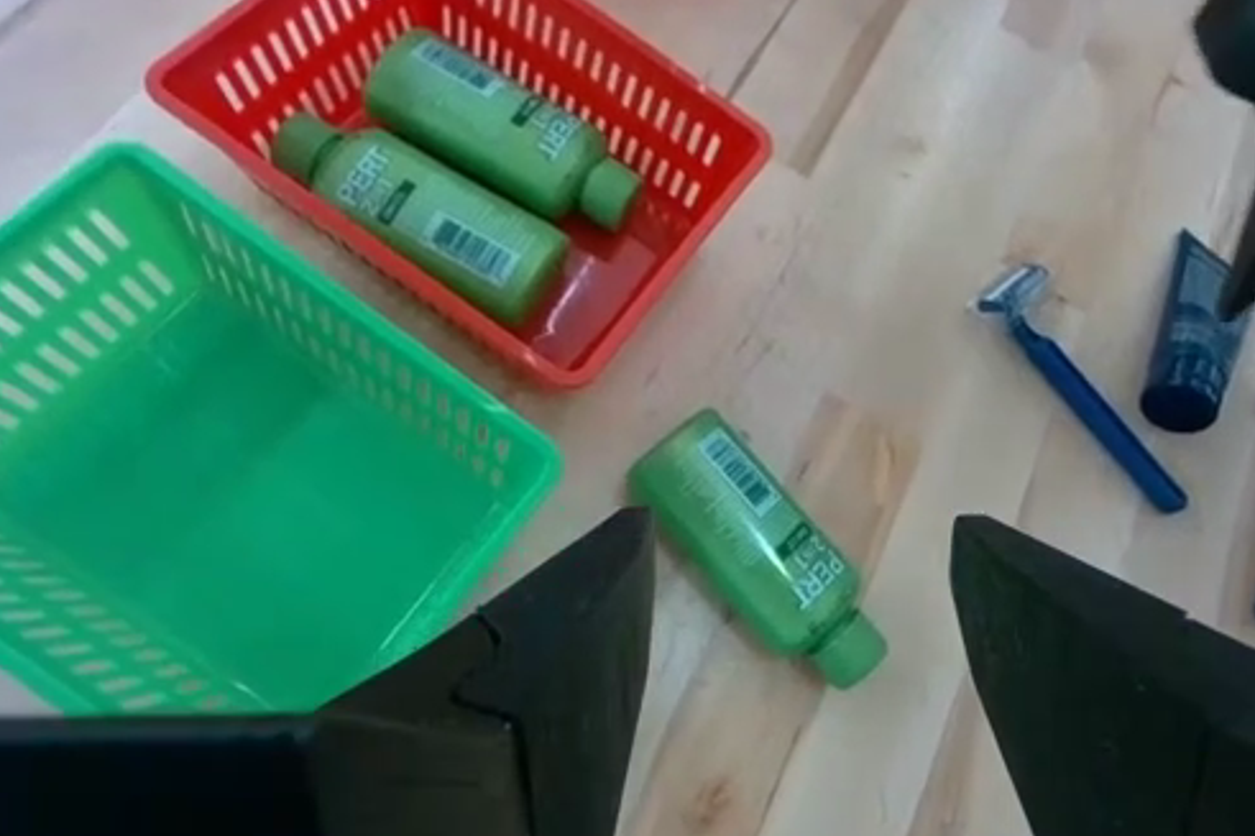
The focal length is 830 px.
- If the green bottle seen at x=732, y=520 is going to bump into the blue handle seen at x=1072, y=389 by moving sideways, it has to move which way in the picture, left or right?
= right
- Leave the leftmost of the two items and take the other. Which one gets taken, the green bottle seen at x=732, y=520 or the blue handle?
= the blue handle
